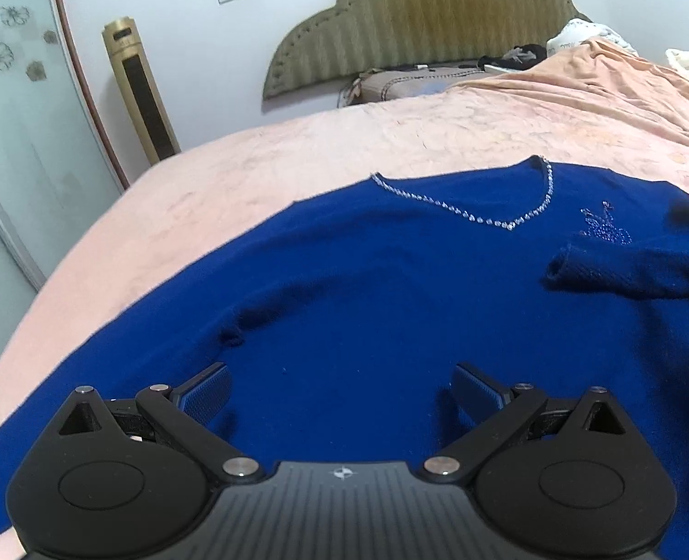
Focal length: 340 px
camera depth of the peach blanket located at <598, 84> - 50.2 cm
farther of the olive headboard located at <415, 29> and the gold tower fan located at <140, 89> - the olive headboard
camera range gap the pink bed located at <301, 144> over the rhinestone V-neckline located at <511, 224> - 25.9 cm
